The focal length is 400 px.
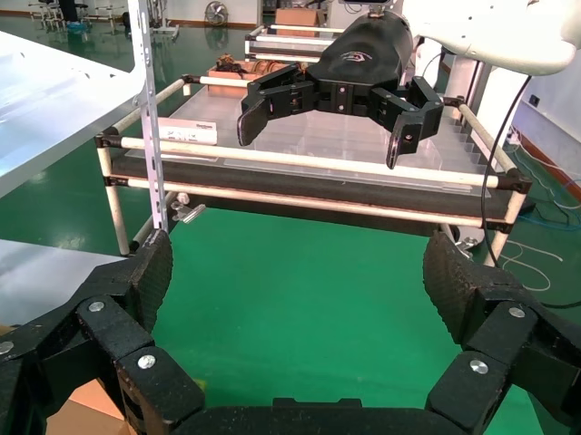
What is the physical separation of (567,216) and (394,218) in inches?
80.05

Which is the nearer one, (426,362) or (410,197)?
(426,362)

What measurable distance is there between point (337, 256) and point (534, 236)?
198.6cm

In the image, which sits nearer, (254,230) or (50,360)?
(50,360)

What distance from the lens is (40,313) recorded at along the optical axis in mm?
698

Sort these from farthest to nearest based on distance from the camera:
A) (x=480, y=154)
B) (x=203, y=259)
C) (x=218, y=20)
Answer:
(x=218, y=20), (x=480, y=154), (x=203, y=259)

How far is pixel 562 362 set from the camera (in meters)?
0.097

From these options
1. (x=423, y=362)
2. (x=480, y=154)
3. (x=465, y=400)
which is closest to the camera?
(x=465, y=400)

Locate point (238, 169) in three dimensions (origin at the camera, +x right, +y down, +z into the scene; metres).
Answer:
(-0.134, -0.122, 1.008)

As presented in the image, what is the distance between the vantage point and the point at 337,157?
1061 mm

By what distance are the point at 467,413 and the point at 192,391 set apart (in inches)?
2.04

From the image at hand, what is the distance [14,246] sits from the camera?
84.3 cm

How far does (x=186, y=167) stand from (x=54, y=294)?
1.415 ft

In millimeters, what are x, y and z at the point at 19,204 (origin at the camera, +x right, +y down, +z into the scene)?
(-1477, -72, 2095)

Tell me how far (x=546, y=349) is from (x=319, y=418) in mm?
69

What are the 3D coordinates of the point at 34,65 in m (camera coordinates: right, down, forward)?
(-0.397, -0.237, 0.599)

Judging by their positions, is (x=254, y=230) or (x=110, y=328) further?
(x=254, y=230)

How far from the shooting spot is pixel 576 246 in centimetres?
219.2

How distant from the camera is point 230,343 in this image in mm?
542

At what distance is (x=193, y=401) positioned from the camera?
7.4 centimetres

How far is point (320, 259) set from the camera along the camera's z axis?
0.708 meters

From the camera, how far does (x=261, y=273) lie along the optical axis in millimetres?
665

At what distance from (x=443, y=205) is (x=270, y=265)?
514 millimetres
